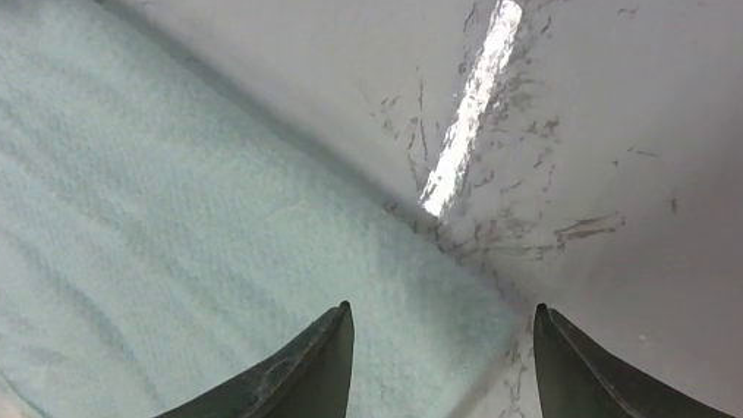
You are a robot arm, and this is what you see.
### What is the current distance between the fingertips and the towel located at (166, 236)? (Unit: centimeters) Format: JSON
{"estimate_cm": 13.8}

